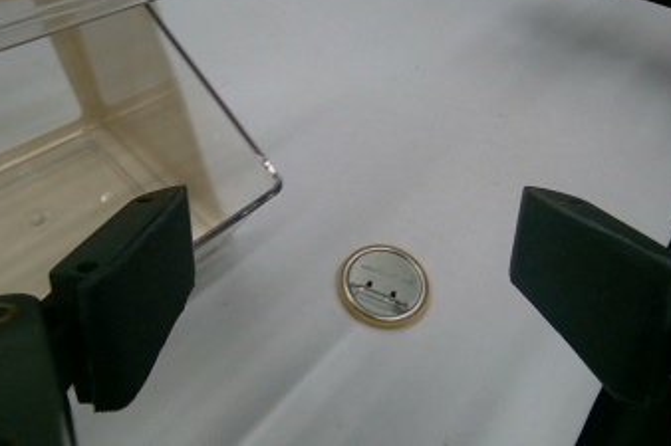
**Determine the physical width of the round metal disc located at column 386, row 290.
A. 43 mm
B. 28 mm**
A.

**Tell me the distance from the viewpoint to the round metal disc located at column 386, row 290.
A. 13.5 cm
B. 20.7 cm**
B.

